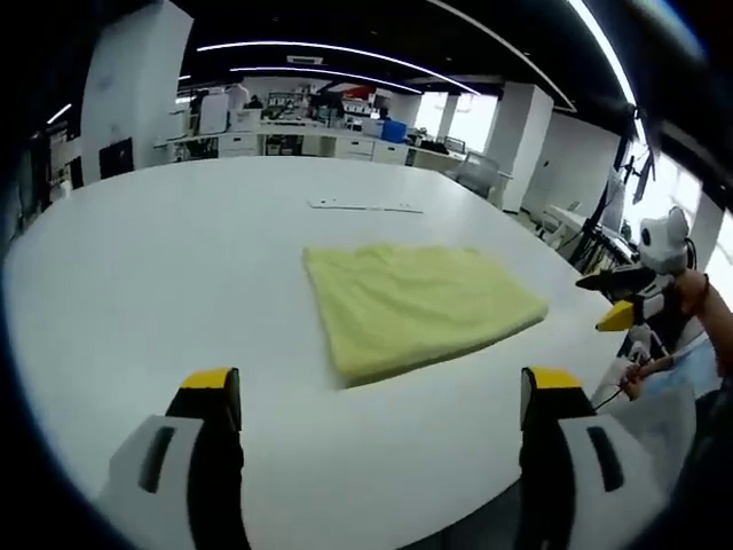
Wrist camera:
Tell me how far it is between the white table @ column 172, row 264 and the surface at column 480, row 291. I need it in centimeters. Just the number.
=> 50
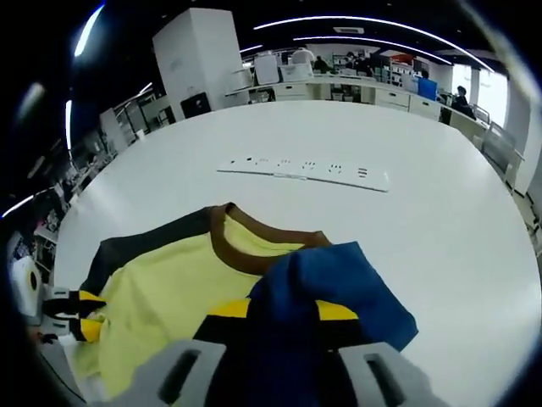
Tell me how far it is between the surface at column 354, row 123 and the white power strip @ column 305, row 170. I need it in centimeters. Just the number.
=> 29
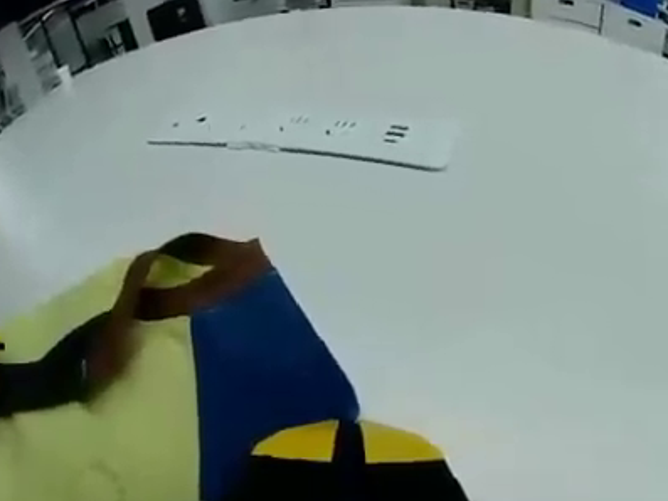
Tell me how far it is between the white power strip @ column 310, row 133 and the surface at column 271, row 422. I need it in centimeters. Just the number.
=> 22
